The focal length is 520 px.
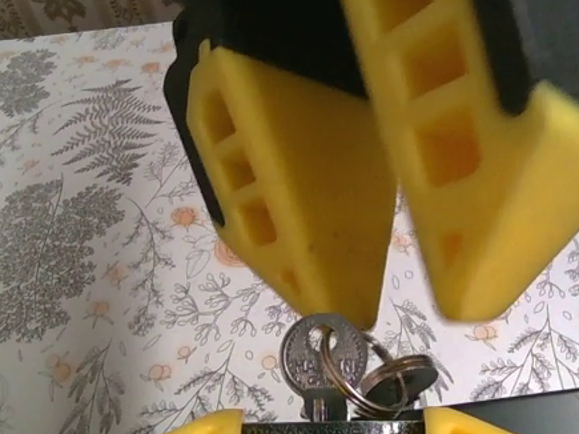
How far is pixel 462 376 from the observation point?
11.62 inches

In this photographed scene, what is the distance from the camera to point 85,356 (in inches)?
13.04

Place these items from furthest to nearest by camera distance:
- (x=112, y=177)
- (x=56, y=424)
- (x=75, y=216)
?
(x=112, y=177) → (x=75, y=216) → (x=56, y=424)

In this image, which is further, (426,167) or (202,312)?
(202,312)

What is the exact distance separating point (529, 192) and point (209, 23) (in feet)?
0.243

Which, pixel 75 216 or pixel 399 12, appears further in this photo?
pixel 75 216

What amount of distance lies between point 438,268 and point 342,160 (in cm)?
4.5

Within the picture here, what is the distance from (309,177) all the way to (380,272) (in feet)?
0.089

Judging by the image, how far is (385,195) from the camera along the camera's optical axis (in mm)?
125

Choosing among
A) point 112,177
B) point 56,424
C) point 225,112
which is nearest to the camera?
point 225,112

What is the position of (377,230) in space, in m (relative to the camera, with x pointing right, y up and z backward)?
(0.020, -0.003, -0.120)

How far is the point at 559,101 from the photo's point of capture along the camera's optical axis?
6.3cm

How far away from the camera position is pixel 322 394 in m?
0.091

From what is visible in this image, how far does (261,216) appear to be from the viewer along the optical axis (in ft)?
0.377

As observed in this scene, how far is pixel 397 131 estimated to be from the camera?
0.079 meters

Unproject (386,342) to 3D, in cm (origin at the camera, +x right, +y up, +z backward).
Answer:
(6.0, -7.8, -31.5)

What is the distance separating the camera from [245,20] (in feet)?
0.361

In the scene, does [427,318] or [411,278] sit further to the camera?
[411,278]

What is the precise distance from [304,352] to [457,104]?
0.051m

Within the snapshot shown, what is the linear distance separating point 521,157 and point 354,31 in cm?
3.3

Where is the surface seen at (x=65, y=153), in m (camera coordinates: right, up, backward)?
(-0.196, 0.055, -0.471)

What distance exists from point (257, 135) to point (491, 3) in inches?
2.05

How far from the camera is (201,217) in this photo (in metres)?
0.402
